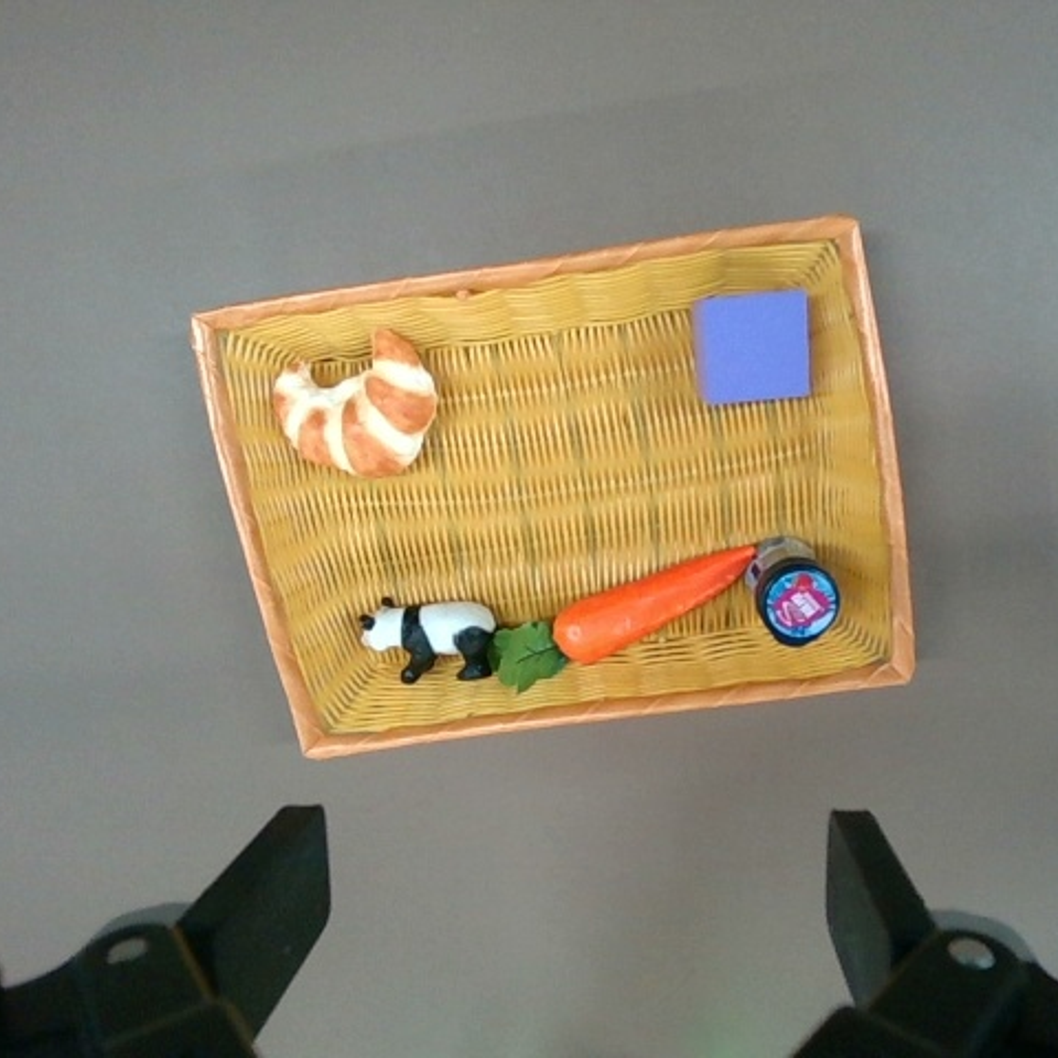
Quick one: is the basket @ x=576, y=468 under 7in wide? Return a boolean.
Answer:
false
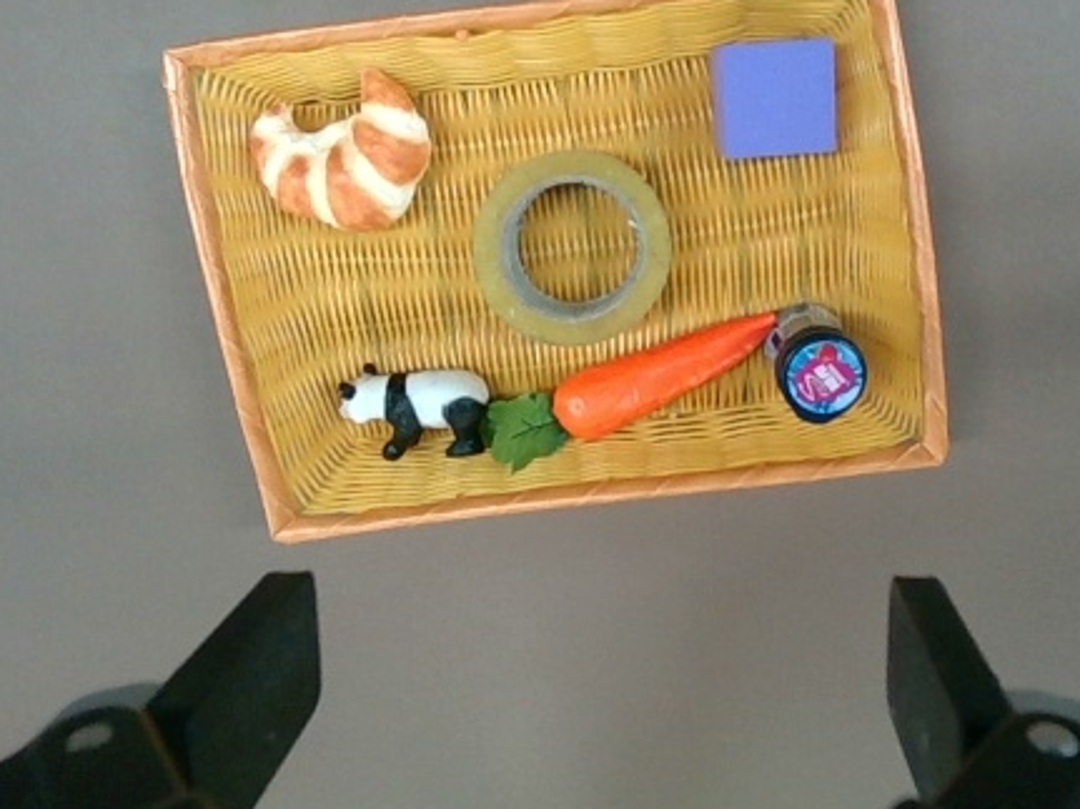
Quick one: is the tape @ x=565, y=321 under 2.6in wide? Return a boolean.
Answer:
false
